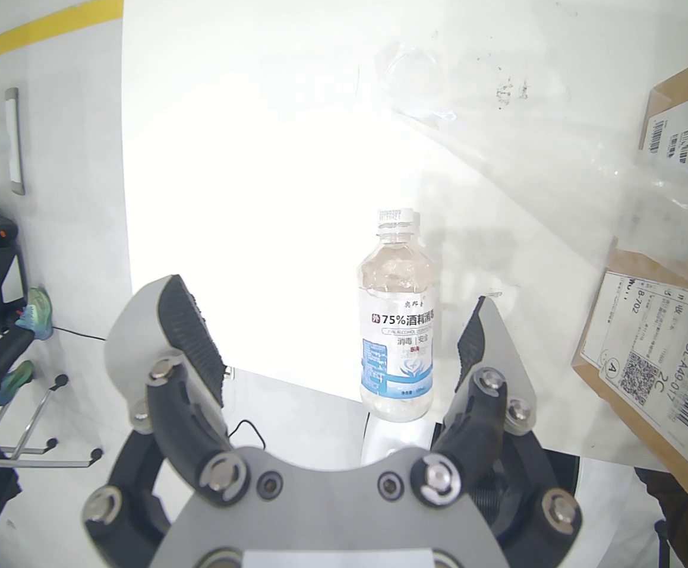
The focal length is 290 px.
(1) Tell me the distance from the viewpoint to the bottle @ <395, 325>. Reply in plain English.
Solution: I'd say 21.9 centimetres.
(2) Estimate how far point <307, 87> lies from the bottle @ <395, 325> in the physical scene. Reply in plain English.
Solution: 22.9 centimetres or so.
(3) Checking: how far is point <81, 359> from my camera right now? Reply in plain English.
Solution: It's 135.1 centimetres away.
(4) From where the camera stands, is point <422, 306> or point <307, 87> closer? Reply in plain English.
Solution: Point <422, 306> is nearer the lens.
